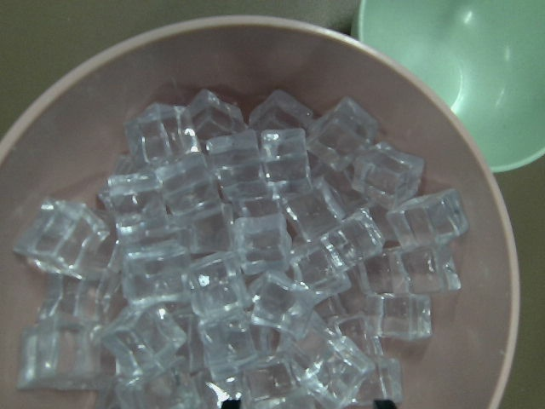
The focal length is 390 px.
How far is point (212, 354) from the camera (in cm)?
16.7
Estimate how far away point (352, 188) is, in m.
0.188
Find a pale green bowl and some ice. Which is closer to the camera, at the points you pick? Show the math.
Pale green bowl: pixel (478, 51), depth ~ 25.3 cm
Ice: pixel (387, 172), depth ~ 18.0 cm
Compare the depths: 18.0 < 25.3
Closer: ice
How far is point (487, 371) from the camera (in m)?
0.158
